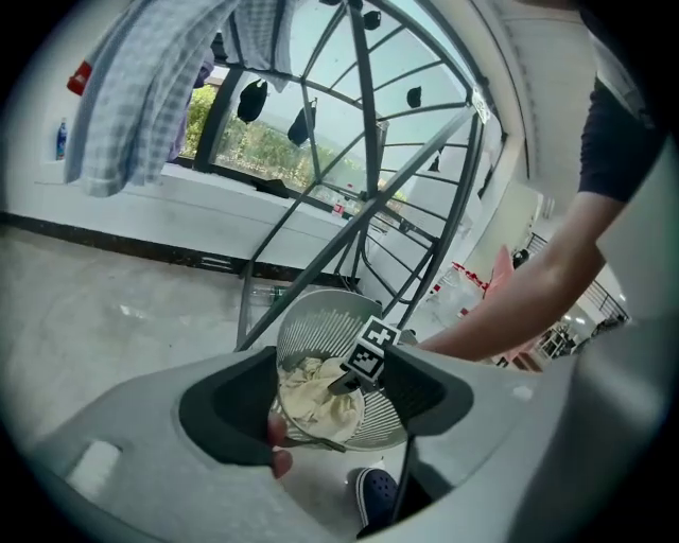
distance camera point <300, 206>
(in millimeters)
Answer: 767 mm.
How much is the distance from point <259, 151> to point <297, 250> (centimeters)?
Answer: 61.6 cm.
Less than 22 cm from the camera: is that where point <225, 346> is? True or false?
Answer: False.
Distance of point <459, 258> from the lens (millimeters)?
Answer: 1811 mm.
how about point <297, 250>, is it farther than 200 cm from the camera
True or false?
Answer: False.
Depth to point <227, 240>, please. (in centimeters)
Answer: 60.4 cm.
